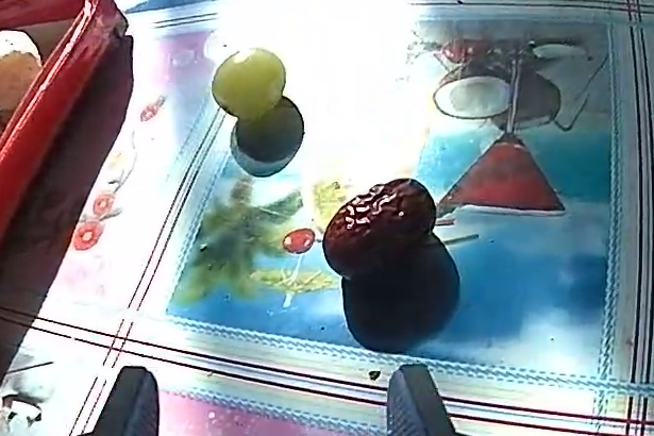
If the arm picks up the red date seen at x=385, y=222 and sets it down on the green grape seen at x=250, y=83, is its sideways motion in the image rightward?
no

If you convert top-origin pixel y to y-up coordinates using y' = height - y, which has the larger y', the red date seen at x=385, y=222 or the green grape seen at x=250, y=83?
the green grape

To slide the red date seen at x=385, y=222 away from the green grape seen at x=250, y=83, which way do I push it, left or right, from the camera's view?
right

